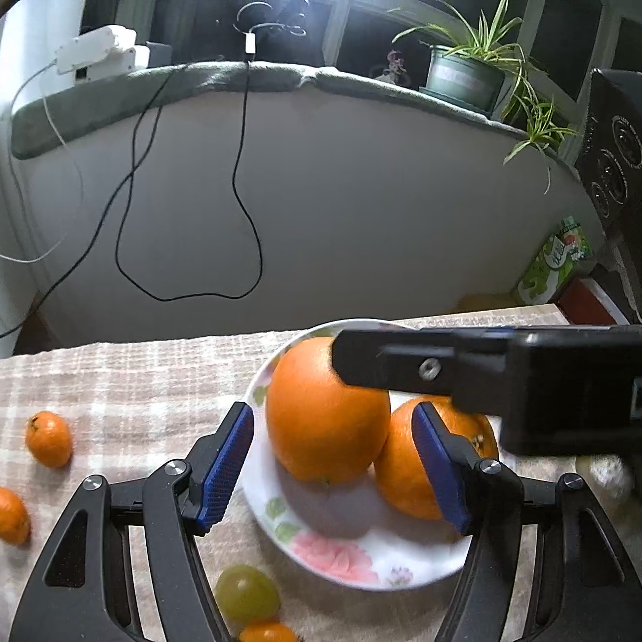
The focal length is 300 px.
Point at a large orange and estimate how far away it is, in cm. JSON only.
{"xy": [326, 426], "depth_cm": 12.6}
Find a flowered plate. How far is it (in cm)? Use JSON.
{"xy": [342, 531], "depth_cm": 13.9}
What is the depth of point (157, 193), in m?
0.34
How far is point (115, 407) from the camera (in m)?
0.17
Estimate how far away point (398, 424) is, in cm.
15.3
